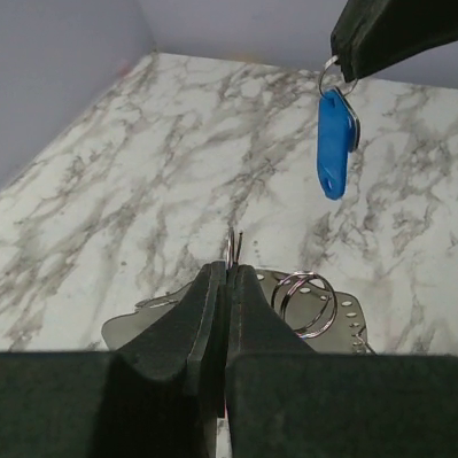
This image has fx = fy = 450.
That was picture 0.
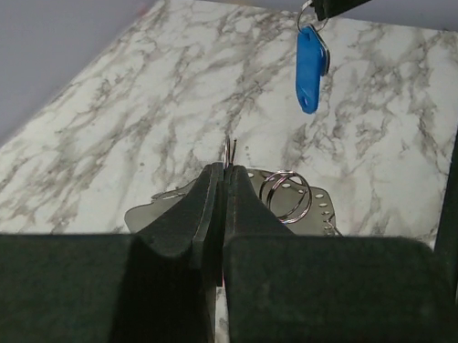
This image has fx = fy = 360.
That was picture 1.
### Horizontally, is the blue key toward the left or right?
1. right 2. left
1

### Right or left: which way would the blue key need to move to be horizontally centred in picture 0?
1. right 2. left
2

